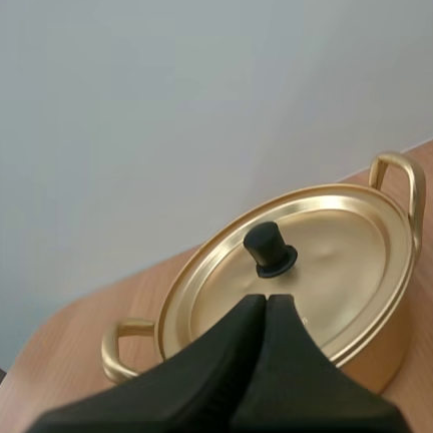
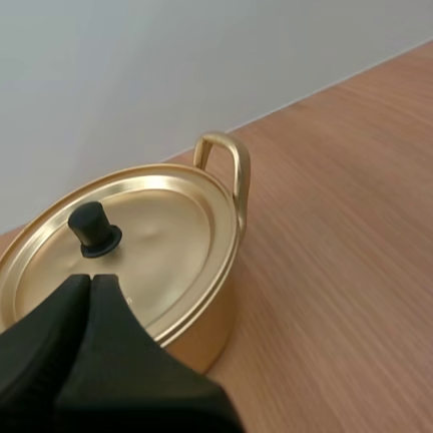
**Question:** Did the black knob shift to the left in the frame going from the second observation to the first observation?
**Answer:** No.

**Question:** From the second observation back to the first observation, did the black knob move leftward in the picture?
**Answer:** No.

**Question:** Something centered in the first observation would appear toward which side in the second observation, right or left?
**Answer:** Left.

